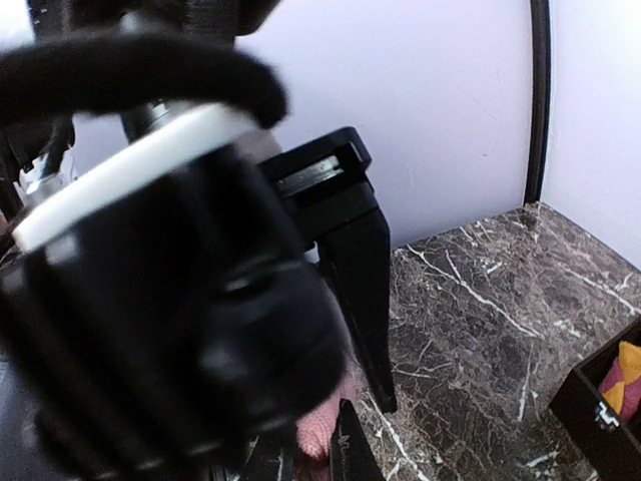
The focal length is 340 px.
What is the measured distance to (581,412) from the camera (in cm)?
23.9

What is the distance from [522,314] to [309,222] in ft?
1.458

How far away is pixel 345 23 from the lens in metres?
0.447

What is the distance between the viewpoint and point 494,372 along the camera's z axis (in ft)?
1.161

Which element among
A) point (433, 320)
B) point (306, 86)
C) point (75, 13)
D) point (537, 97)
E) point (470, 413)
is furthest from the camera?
point (537, 97)

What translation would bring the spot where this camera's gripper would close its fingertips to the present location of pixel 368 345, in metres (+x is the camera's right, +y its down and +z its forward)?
(0.019, -0.016, 0.020)

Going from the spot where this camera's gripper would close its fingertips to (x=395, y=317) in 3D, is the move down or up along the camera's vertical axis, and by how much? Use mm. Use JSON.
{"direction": "down", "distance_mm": 55}

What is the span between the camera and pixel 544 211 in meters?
0.609

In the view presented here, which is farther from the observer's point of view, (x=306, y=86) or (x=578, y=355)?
(x=306, y=86)

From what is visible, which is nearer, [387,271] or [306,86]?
[387,271]

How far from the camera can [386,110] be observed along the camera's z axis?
530mm

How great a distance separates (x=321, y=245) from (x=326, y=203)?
0.013 metres

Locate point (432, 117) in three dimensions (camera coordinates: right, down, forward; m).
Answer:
(0.214, -0.217, 0.553)

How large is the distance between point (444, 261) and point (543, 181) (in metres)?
0.367

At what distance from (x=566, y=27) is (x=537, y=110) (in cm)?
19.4

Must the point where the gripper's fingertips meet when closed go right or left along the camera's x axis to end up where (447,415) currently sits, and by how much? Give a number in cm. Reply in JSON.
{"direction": "right", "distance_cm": 15.0}

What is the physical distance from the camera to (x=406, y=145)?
0.568 m

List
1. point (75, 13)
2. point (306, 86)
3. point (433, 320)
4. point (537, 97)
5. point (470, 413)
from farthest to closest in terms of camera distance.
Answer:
point (537, 97), point (306, 86), point (433, 320), point (470, 413), point (75, 13)

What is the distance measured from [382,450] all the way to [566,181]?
64.5 cm

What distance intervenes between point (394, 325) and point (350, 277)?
37.6 cm

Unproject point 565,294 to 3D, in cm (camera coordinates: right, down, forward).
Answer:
(38.9, 8.1, 42.1)

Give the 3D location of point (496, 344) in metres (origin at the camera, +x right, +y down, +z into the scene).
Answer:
(0.240, 0.134, 0.387)

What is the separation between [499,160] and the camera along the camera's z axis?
0.630 meters

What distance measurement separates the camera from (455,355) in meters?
0.390

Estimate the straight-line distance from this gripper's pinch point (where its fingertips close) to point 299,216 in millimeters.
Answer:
61

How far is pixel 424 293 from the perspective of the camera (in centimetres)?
49.3

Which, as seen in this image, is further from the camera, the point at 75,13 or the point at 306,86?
the point at 306,86
